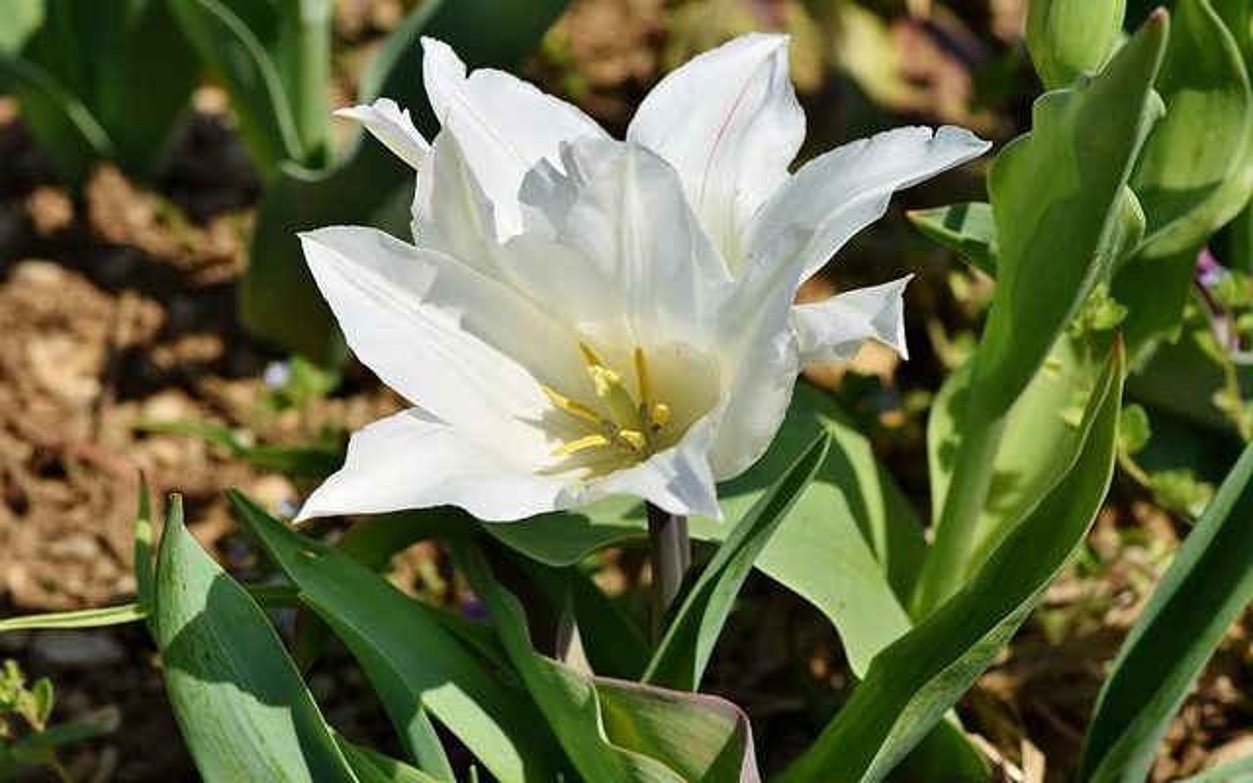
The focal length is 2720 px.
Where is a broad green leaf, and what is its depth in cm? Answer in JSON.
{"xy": [1046, 265], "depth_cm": 46.2}
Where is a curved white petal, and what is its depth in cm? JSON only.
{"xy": [443, 333], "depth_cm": 44.8}
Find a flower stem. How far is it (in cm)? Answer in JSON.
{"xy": [666, 562], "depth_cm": 47.5}
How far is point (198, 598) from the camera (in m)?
0.442
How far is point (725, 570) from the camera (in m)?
0.446
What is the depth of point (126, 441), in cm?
68.4
